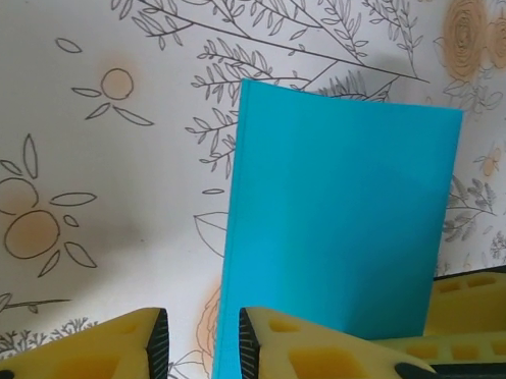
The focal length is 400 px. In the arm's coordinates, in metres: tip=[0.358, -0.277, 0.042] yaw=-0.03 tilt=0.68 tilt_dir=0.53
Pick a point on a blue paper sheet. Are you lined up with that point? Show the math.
Blue paper sheet: at (341, 182)
Going straight down, the gripper lands at: (154, 290)
Offset right in the image: about 0.070 m
Offset up in the image: about 0.026 m
Image right, in the arm's axes = (cos(yaw), sin(yaw)) = (cos(-0.03), sin(-0.03)) = (1.000, -0.030)
Image up, in the arm's axes = (-sin(yaw), cos(yaw)) = (0.030, 1.000)
Move = offset right * image right + offset up * image up = 0.070 * (1.000, -0.030) + 0.026 * (0.030, 1.000) = (0.071, 0.024) m
Target = tip + move = (0.358, -0.277) + (0.071, 0.024) = (0.429, -0.253) m
Distance to move = sqrt(0.071^2 + 0.024^2) = 0.075 m
Lined up (within 0.02 m)? 0.075 >= 0.02, so no
